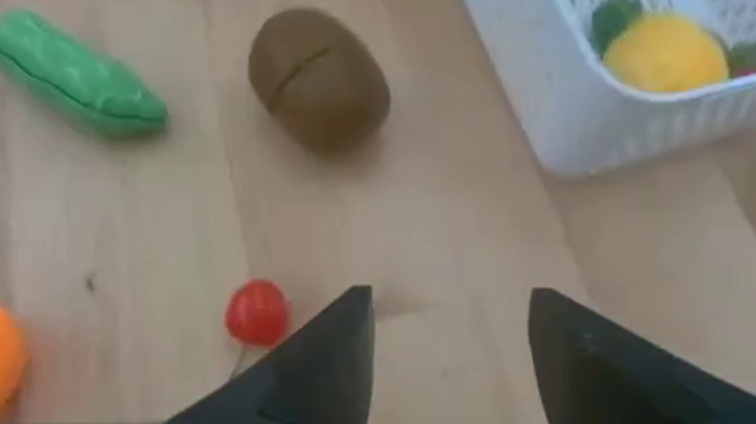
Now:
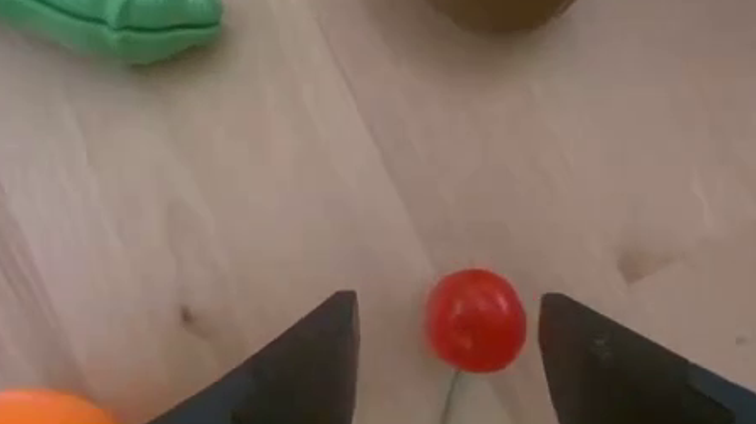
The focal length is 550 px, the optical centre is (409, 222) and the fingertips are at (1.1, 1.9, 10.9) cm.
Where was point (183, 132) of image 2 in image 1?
[123, 180]
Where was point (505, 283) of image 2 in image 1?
[281, 295]
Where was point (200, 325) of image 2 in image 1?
[98, 293]
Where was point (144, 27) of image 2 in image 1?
[114, 114]
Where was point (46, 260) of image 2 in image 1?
[19, 239]
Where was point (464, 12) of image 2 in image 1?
[298, 134]
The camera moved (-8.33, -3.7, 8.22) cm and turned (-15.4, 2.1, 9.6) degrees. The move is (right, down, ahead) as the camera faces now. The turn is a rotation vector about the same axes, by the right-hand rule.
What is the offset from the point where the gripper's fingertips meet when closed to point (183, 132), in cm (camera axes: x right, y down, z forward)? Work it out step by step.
In image 1: (123, 180)
Lens distortion: small
With the camera's turn undone = (123, 180) rotated by (15.4, -2.1, -9.6) degrees = (66, 78)
Disparity in x = 66 − 183 = -117 px
Pixels from centre = 66 − 409 = -343 px
Depth = (focal length × move right − pixels from centre × move ahead) ÷ disparity = (550 × (-8.33) − (-343) × 8.22) ÷ (-117) = (-4581.5 − (-2819.46)) ÷ (-117) = -1762.04 ÷ (-117) = 15.1 cm
Right of the camera = (x − centre x) × depth ÷ focal length = (183 − 409) × 15.1 ÷ 550 = -6.2 cm
Down from the camera = (y − centre y) × depth ÷ focal length = (132 − 222) × 15.1 ÷ 550 = -2.5 cm
From the fingertips = (right, down, depth) − fingertips = (-6.2, -2.5, 15.1) − (1.1, 1.9, 10.9) = (-7.3, -4.4, 4.2) cm
If I closed now, would that point be between the fingertips? no
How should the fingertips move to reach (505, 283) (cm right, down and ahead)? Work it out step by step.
In image 1: (281, 295)
Lens distortion: small
With the camera's turn undone = (281, 295) rotated by (15.4, -2.1, -9.6) degrees = (262, 169)
Disparity in x = 262 − 505 = -243 px
Pixels from centre = 262 − 409 = -147 px
Depth = (focal length × move right − pixels from centre × move ahead) ÷ disparity = (550 × (-8.33) − (-147) × 8.22) ÷ (-243) = (-4581.5 − (-1208.34)) ÷ (-243) = -3373.16 ÷ (-243) = 13.9 cm
Right of the camera = (x − centre x) × depth ÷ focal length = (505 − 409) × 13.9 ÷ 550 = 2.4 cm
Down from the camera = (y − centre y) × depth ÷ focal length = (283 − 222) × 13.9 ÷ 550 = 1.5 cm
From the fingertips = (right, down, depth) − fingertips = (2.4, 1.5, 13.9) − (1.1, 1.9, 10.9) = (1.3, -0.4, 3.0) cm
If I closed now, would that point be between the fingertips? no
